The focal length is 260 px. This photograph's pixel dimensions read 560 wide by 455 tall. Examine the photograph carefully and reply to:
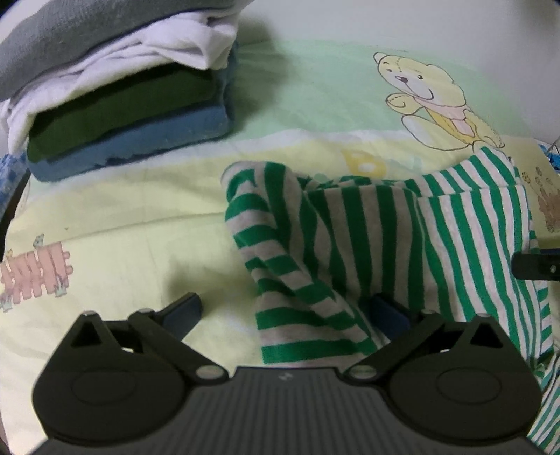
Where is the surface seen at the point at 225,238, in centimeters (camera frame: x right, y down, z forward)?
(-4.1, 0.3, 17.3)

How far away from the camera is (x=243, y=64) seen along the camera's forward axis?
288 mm

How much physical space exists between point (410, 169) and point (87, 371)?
252 mm

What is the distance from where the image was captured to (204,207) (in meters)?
0.18

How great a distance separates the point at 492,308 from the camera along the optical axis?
0.12 metres

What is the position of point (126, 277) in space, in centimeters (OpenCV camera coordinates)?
(-11.2, 3.1, 15.6)

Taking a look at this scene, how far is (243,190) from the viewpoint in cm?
13.8

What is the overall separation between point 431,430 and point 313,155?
0.21m

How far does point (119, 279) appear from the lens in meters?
0.15

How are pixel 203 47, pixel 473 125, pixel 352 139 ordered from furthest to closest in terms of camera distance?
pixel 473 125 → pixel 352 139 → pixel 203 47

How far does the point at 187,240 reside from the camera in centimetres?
17.1

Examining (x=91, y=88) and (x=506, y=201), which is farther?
(x=506, y=201)

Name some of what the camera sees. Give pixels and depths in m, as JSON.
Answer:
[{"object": "bed sheet", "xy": [122, 228], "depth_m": 0.173}]

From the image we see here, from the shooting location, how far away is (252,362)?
137 mm

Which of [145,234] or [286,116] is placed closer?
[145,234]

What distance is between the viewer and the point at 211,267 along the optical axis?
16.3 centimetres

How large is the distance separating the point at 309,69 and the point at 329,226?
0.25 m

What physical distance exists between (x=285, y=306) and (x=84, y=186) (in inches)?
8.61
